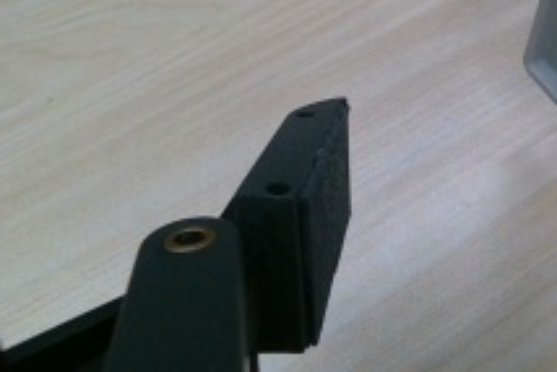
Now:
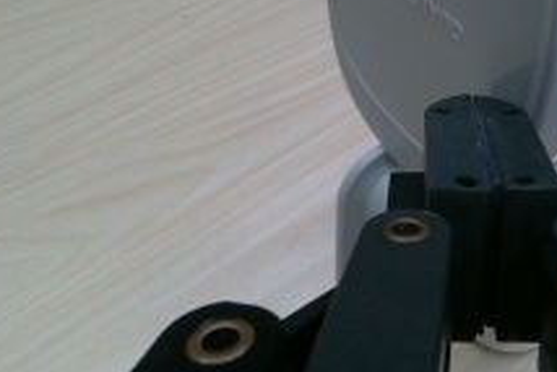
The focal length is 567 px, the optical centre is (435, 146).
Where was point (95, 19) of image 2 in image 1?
out of view
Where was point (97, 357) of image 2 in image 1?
[243, 117]
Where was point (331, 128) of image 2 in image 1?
out of view
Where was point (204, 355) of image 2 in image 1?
on the gripper
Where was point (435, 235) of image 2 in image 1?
on the gripper
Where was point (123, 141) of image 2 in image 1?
out of view
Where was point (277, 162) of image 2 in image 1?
out of view
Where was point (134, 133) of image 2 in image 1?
out of view
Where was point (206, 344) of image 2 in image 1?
on the gripper
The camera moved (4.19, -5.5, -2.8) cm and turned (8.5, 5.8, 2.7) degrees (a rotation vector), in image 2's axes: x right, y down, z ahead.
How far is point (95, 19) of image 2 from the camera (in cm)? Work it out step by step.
Match in image 1: out of view, so can't triangulate
Depth by eye ≈ 33.7 cm
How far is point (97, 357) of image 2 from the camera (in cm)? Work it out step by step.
Match in image 1: (243, 117)
Lens distortion: small
Without the rotation = (243, 117) rotated by (-8.5, -5.8, -2.7) degrees = (176, 213)
Parallax in y = 213 - 357 = -144 px
Pixels from centre = 213 - 146 = 67 px
Depth = (focal length * move down - pixels from centre * move ahead) / parallax = (567 * (-5.5) - 67 * (-2.8)) / (-144) = (-3118.5 - (-187.6)) / (-144) = -2930.9 / (-144) = 20.4 cm
